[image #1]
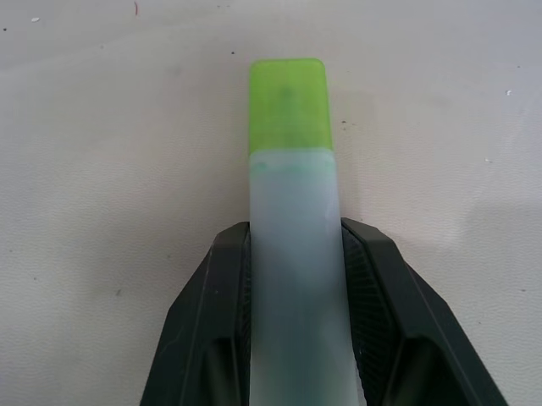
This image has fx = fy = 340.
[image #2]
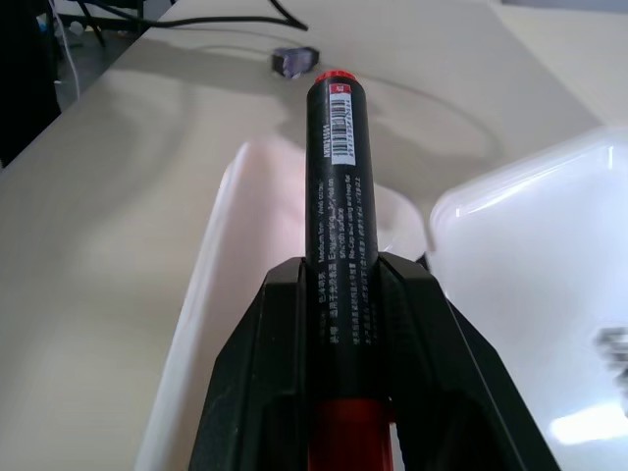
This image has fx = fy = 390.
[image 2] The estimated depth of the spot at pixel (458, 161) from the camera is 9.5 inches.
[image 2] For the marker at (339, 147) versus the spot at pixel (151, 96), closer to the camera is the marker at (339, 147).
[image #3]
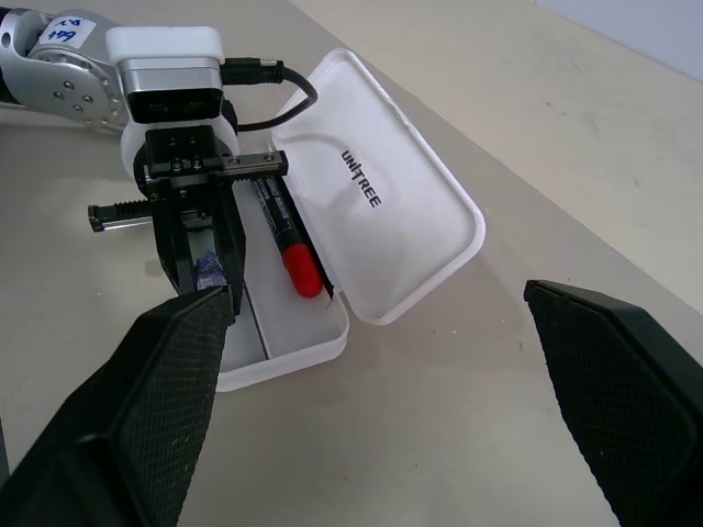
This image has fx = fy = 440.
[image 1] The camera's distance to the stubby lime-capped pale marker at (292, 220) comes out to 3.2 inches.
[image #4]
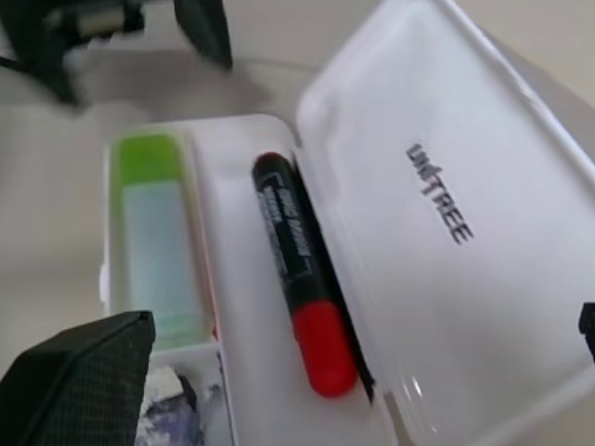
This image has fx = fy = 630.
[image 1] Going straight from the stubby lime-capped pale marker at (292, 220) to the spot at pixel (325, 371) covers 1.4 inches.
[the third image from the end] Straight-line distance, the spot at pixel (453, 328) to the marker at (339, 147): 2.2 inches.
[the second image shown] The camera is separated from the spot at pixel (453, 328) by 2.5 inches.
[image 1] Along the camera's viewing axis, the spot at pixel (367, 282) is 2.6 inches out.
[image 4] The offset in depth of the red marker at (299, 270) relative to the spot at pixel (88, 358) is 6.5 inches.
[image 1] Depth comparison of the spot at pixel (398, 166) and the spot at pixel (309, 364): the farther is the spot at pixel (398, 166).
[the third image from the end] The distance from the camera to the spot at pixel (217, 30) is 14.6 inches.
